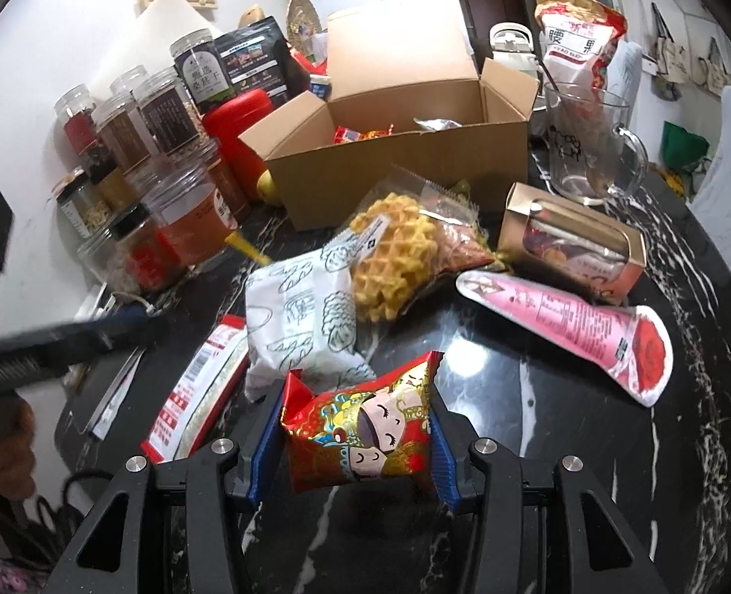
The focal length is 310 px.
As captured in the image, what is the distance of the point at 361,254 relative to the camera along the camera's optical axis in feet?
0.650

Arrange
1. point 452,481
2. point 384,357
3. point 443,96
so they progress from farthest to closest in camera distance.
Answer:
point 443,96 > point 384,357 > point 452,481

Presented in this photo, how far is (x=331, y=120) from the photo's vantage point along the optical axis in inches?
16.16

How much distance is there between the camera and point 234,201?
0.359m

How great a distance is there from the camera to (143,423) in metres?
0.192

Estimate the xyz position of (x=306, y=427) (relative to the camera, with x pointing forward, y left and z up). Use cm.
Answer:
(9.1, 1.9, -4.2)

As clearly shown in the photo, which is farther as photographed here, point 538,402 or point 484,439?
point 538,402

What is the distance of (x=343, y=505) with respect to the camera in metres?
0.129

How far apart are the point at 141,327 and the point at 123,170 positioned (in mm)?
291

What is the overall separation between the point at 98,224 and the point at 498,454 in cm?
46.2

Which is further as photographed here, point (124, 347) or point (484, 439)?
point (124, 347)

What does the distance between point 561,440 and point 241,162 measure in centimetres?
42.5

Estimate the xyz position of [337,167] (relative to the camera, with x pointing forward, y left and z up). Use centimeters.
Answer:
(24.4, 2.3, 11.1)

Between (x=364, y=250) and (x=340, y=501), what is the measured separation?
0.152 meters

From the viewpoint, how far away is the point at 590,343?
5.41 inches

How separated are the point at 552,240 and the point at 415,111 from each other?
1.103 ft

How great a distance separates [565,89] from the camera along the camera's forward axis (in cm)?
26.8

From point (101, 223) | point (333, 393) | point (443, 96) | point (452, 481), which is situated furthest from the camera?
point (443, 96)

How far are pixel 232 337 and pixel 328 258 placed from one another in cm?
10.2

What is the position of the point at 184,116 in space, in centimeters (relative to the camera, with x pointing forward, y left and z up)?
(26.1, 20.5, 21.0)

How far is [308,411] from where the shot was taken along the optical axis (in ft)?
0.317

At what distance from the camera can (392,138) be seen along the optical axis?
213 mm

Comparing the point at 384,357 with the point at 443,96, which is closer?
the point at 384,357
